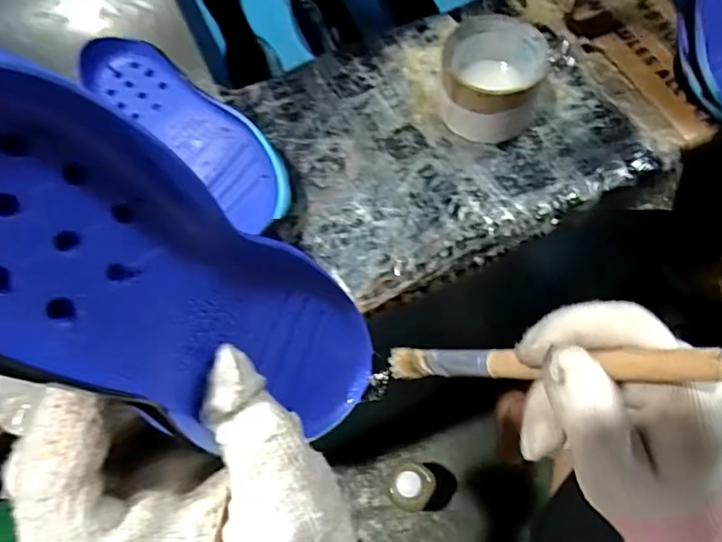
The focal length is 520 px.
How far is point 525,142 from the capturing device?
41.1 cm

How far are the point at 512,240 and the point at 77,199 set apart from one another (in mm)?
302

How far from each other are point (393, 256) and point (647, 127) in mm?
234

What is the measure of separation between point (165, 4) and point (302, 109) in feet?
0.612

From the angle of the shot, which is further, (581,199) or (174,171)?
(581,199)

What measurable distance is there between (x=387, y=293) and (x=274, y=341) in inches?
6.23

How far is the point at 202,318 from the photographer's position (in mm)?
189

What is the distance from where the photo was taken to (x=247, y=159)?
0.400 metres

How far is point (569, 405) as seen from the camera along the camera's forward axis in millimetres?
176

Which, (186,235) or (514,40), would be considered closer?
(186,235)

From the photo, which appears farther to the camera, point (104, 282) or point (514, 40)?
point (514, 40)

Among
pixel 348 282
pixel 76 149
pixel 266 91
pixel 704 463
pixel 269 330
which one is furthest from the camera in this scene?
pixel 266 91

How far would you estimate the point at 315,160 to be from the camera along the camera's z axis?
0.428m

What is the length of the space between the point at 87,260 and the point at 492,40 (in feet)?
1.163

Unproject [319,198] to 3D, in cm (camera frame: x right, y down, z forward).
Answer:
(-3.0, -5.7, 41.5)

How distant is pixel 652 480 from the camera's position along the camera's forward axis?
0.581 feet

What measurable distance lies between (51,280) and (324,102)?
1.123ft

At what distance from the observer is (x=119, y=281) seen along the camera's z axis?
0.159 meters

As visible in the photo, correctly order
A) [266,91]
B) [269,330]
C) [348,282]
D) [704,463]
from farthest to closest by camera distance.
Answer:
1. [266,91]
2. [348,282]
3. [269,330]
4. [704,463]

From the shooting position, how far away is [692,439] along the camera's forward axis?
0.558 ft

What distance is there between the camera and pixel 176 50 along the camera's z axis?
1.625 ft

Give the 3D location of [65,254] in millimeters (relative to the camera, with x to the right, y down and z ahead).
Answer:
(-77, -4, 146)

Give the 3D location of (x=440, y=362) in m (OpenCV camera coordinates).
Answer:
(0.039, 0.044, 0.246)
